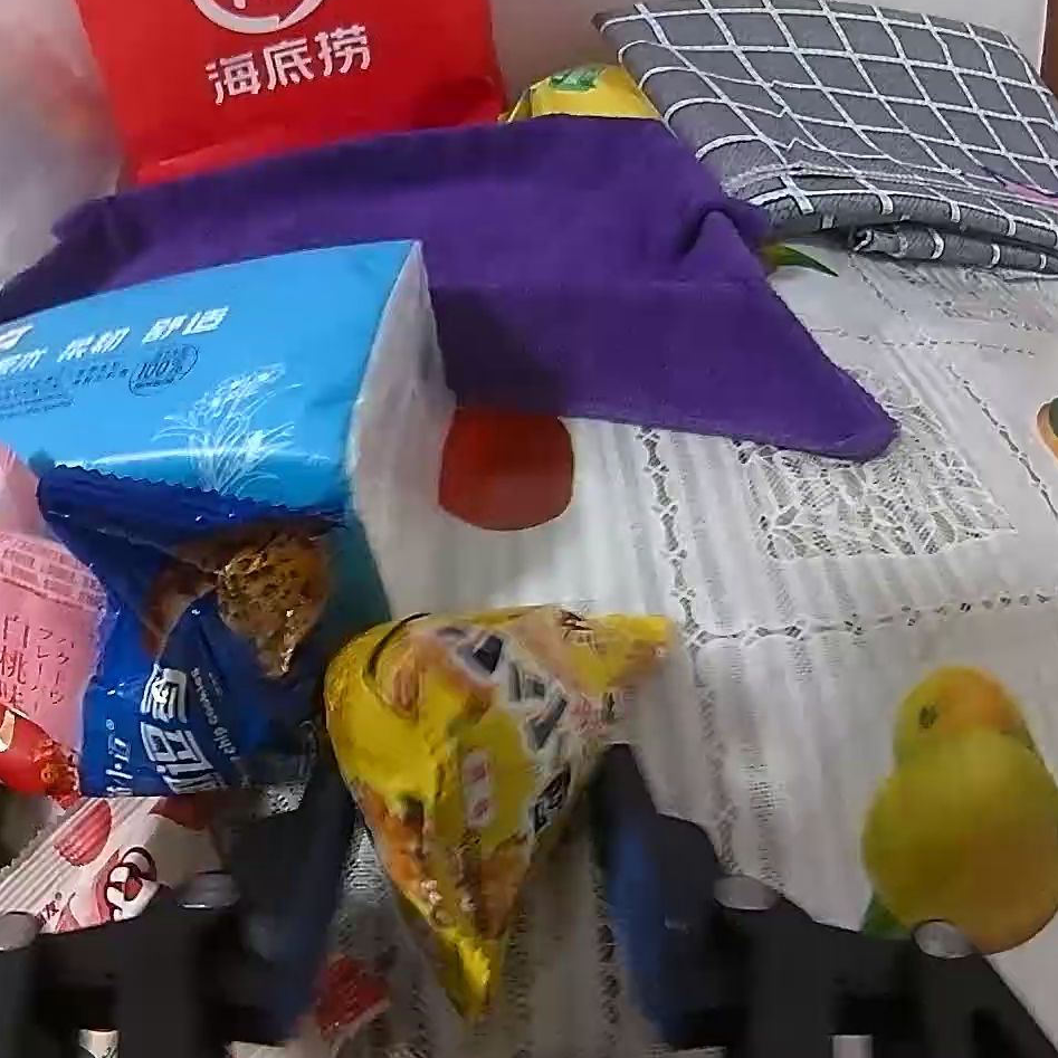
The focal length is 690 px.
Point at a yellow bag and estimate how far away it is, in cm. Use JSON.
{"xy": [466, 731], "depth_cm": 8.8}
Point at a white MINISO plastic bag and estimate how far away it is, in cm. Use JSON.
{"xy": [7, 115], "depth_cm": 26.5}
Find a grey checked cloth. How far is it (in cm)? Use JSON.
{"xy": [913, 135], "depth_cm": 27.1}
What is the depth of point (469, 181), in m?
0.315
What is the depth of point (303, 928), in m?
0.073
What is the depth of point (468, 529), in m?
0.173
